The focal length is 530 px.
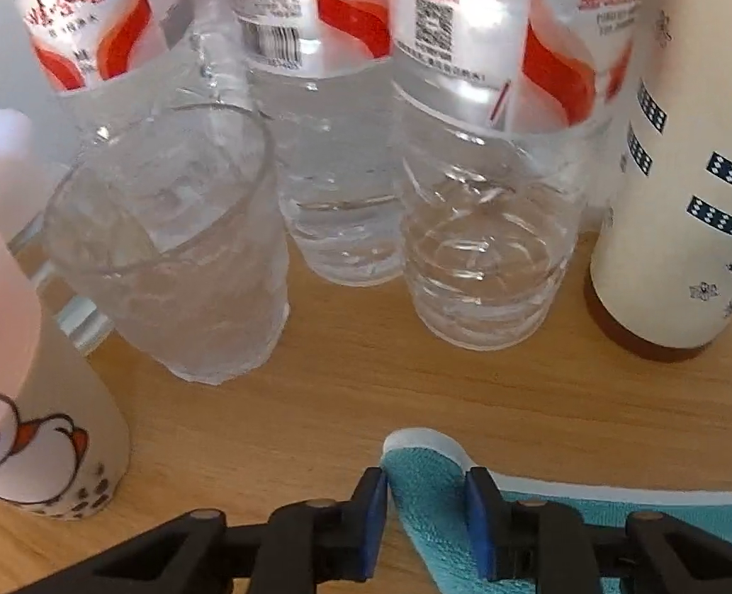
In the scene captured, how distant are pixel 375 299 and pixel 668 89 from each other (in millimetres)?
168

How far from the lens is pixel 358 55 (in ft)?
0.538

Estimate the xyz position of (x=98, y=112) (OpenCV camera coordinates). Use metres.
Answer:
(-0.123, -0.085, 0.211)

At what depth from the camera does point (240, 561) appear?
0.297 ft

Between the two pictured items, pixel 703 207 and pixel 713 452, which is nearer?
pixel 703 207

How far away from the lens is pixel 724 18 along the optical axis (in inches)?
4.06

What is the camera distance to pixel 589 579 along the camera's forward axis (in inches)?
2.58

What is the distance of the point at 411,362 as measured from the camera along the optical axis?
0.789 ft

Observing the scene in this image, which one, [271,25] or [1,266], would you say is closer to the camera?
[1,266]

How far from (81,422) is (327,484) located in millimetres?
103

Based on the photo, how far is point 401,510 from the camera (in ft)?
0.600

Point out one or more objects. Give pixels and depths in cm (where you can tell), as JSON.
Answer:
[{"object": "clear ribbed glass", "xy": [178, 263]}, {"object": "wooden table", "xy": [497, 390], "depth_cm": 22.7}]

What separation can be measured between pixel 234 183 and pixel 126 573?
15.2 cm

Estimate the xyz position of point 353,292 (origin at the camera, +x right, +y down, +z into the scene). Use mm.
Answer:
(-6, -3, 268)

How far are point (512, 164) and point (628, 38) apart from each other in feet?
0.188

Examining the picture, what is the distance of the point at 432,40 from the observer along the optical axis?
134 millimetres

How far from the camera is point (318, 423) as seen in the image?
0.226m

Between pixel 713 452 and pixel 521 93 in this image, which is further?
pixel 713 452
